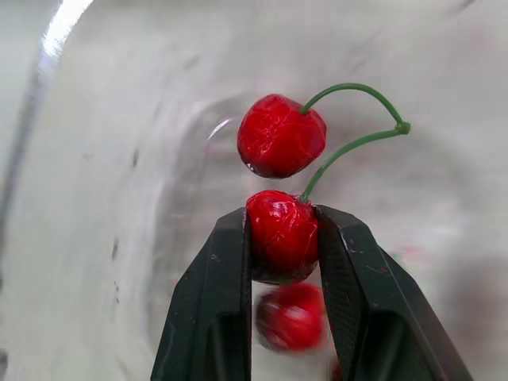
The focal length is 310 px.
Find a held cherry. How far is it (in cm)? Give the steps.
Location: (282, 238)
Edge pixels: (278, 191), (291, 278)
Size in the image = √((291 - 278)² + (278 - 191)²) = 88 px
Physical size ≈ 2.6 cm
Distance from the camera = focal length · physical size / size in the image = 310 · 2.6 / 88 = 9.2 cm
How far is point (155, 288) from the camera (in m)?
0.140
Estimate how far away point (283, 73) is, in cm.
13.5
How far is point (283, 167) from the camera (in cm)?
10.7
